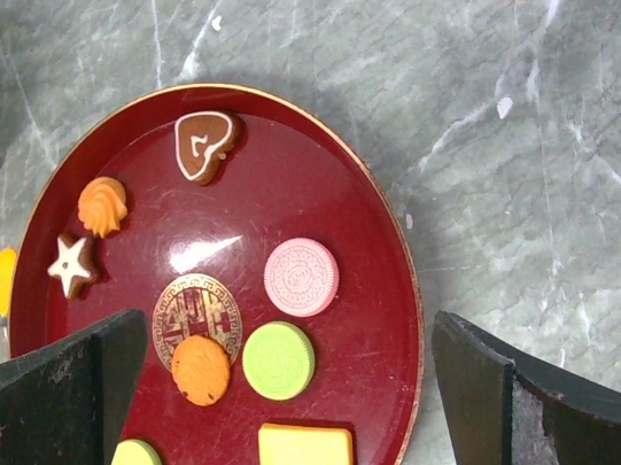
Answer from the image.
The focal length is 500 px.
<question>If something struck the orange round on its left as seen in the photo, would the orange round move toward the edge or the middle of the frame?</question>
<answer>the middle</answer>
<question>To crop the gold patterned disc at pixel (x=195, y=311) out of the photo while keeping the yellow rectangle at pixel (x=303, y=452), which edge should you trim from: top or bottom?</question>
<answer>top</answer>
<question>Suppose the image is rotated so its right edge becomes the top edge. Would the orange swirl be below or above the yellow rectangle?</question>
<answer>below</answer>
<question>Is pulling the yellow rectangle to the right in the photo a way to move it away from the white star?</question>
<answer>yes</answer>
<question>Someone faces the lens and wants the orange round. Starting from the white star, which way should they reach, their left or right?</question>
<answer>left</answer>
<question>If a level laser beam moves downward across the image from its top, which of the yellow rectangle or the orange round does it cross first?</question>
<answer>the orange round</answer>
